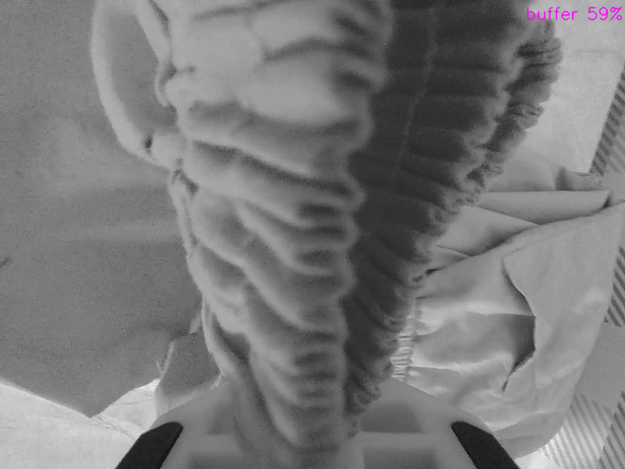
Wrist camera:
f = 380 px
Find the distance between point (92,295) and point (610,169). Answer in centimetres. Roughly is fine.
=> 57 centimetres
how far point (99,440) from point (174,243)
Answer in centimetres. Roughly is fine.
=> 17 centimetres
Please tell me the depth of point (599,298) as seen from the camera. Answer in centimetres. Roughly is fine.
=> 33 centimetres
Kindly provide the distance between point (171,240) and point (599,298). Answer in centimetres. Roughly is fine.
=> 37 centimetres
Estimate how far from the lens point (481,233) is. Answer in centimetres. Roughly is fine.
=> 30 centimetres
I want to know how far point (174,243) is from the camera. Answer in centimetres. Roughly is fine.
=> 28 centimetres
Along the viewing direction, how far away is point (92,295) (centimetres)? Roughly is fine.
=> 27 centimetres
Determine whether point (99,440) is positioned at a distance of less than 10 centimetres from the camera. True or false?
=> false
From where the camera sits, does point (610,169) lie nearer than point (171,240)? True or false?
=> false
